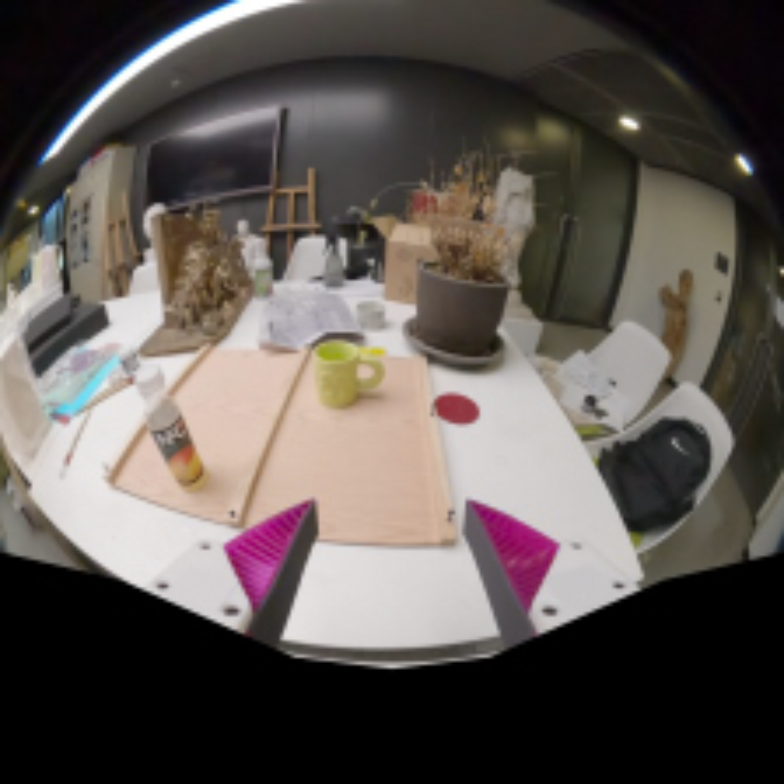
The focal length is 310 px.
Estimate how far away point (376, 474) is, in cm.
43.7
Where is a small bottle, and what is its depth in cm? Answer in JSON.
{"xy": [166, 418], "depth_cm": 30.0}
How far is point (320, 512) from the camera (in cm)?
37.3
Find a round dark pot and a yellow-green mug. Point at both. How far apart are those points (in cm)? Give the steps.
Round dark pot: pixel (456, 316), depth ≈ 65.5 cm
Yellow-green mug: pixel (334, 372), depth ≈ 50.7 cm
Difference across the image ≈ 27.4 cm
Depth difference = 65.5 - 50.7 = 14.8 cm
Distance = √(difference across the image² + depth difference²) = √(27.4² + 14.8²) = 31.1 cm
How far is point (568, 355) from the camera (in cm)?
268.5
